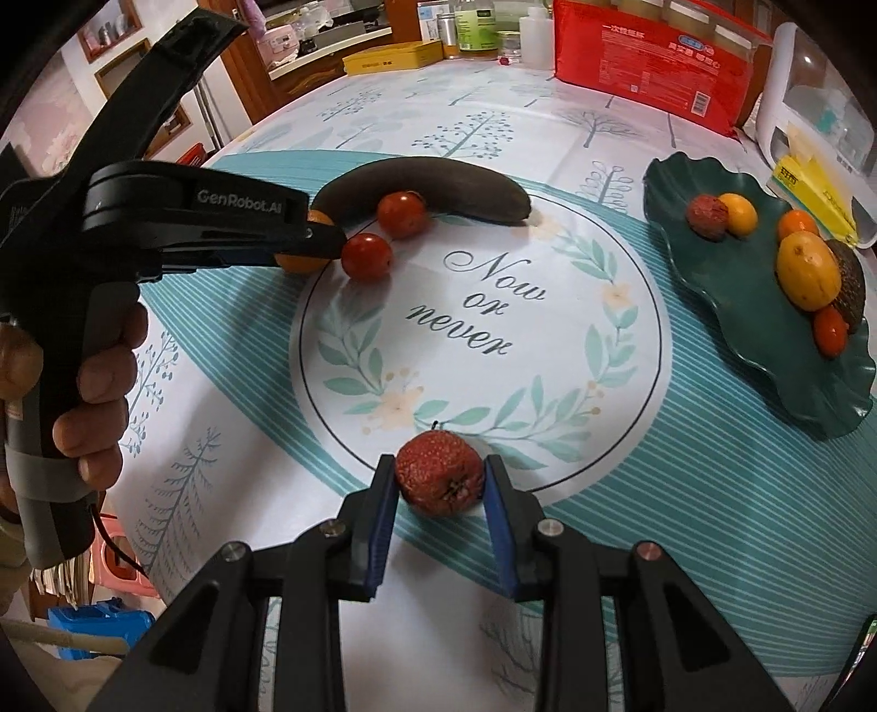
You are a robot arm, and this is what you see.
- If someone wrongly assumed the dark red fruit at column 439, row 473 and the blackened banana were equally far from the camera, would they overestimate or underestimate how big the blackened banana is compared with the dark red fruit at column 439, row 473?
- Underestimate
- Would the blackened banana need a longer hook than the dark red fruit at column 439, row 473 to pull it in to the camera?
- Yes
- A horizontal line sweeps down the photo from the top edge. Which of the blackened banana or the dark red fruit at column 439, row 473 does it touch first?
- The blackened banana
